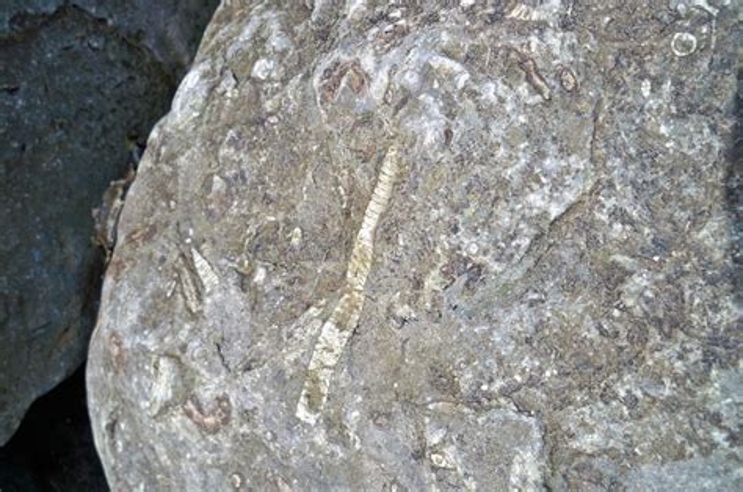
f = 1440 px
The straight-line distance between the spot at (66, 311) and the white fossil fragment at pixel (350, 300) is one hundred fifty-six millimetres.
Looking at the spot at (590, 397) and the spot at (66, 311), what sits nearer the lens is the spot at (590, 397).
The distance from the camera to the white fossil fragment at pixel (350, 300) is three hundred ninety-seven millimetres.
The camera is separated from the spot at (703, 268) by three hundred sixty-three millimetres.
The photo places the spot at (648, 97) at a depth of three hundred seventy-one millimetres.
